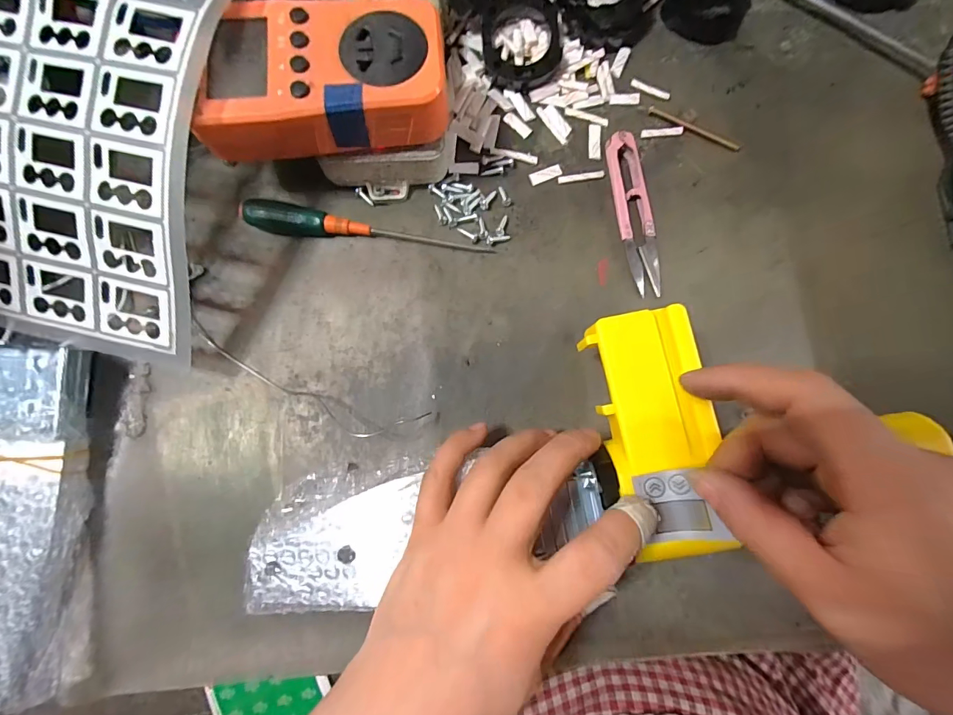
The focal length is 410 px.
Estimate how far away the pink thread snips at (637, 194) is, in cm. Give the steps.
Opposite edges: (620, 130), (655, 297)
Physical size across the line of sight ≈ 10.5 cm
Size in the image = √((655 - 620)² + (297 - 130)²) = 171 px
Depth = focal length × physical size / size in the image = 410 × 10.5 / 171 = 25.2 cm
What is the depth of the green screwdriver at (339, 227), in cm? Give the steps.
Opposite edges: (242, 202), (496, 252)
Physical size across the line of sight ≈ 15.4 cm
Size in the image = √((496 - 242)² + (252 - 202)²) = 259 px
Depth = focal length × physical size / size in the image = 410 × 15.4 / 259 = 24.4 cm
